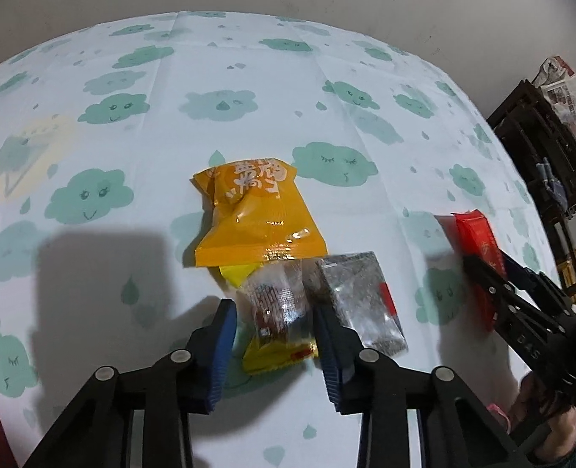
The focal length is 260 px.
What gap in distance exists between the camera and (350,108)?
0.781 ft

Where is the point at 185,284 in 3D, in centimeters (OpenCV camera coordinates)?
(-5.4, 2.7, 12.9)

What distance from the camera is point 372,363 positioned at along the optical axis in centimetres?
7.4

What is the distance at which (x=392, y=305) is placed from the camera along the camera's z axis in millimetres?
126

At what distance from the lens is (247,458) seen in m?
0.097

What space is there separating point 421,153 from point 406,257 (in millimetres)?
132

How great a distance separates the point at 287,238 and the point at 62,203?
0.151 metres

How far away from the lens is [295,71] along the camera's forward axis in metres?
0.247

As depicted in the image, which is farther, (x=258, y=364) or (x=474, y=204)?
(x=474, y=204)

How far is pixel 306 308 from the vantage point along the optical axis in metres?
0.120

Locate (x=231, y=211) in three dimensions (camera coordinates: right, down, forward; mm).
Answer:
(-28, -11, 126)

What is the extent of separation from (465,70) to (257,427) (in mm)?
1875

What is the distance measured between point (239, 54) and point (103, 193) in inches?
8.46

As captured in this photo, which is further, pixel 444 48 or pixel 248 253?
pixel 444 48

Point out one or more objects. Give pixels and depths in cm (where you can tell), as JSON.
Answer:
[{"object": "bench", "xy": [235, 79], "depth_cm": 21.5}, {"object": "small clear snack pack", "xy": [277, 308]}]

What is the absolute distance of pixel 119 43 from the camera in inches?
8.51

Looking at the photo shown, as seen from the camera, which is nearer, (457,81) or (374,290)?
(374,290)

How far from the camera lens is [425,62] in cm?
43.4
